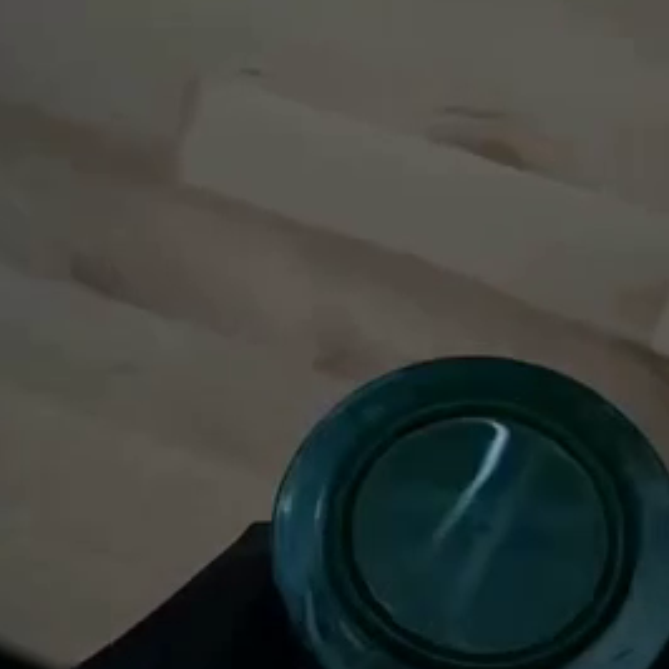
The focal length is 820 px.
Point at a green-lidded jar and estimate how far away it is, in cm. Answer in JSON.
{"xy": [484, 531], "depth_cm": 8.2}
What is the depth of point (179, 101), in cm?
31.3
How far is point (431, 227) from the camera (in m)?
0.302
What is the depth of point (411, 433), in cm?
8.7
